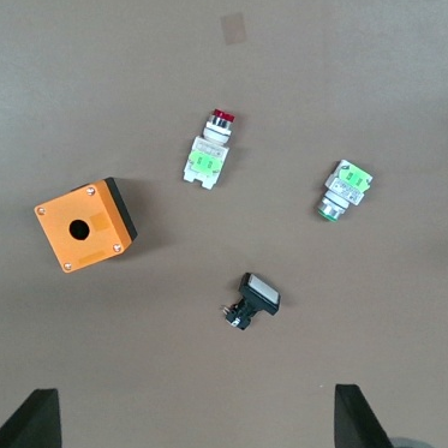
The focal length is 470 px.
What's the approach distance from the fingertips to the orange box @ 88,227 (cm)?
Answer:
It's 33.3 cm.
Across and up/down, how far is the orange box @ 88,227 from where the TCP is pointing (cm)?
Answer:
Shift it 14.0 cm to the left and 2.6 cm up.
